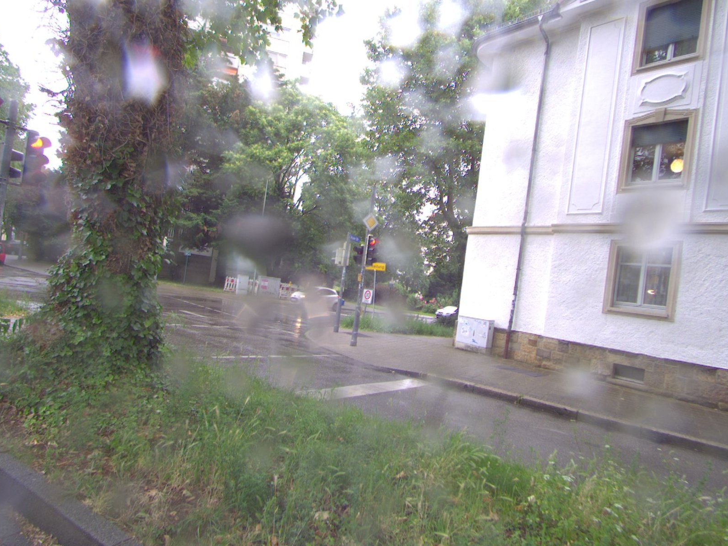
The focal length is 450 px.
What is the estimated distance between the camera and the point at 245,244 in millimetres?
41020

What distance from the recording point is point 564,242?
1243cm

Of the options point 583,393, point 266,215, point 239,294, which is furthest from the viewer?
point 266,215

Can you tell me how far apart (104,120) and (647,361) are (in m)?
11.6

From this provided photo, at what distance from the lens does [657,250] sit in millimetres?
10931

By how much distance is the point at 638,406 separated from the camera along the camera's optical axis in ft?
28.5

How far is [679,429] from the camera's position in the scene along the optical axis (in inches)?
289

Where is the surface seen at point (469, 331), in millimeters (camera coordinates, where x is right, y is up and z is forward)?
(3312, -1778, 14109)

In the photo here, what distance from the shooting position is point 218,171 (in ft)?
115

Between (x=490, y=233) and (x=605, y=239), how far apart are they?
3.52 meters

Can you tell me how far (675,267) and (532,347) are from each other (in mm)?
4067

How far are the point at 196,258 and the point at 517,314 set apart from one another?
4127 centimetres

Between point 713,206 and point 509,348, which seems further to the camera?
point 509,348

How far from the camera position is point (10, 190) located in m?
6.81

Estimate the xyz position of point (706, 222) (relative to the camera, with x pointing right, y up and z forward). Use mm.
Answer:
(7695, 1092, 10191)

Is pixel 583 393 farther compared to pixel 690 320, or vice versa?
pixel 690 320

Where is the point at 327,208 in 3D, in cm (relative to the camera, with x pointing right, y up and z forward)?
(-322, 552, 4003)

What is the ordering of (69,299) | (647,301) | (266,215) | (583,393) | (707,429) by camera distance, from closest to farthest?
(69,299) → (707,429) → (583,393) → (647,301) → (266,215)

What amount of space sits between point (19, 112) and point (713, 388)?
13801mm

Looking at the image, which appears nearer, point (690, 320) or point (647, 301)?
point (690, 320)

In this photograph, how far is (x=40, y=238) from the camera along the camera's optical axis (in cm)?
3715

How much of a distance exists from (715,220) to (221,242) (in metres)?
28.8

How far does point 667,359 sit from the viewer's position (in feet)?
33.9
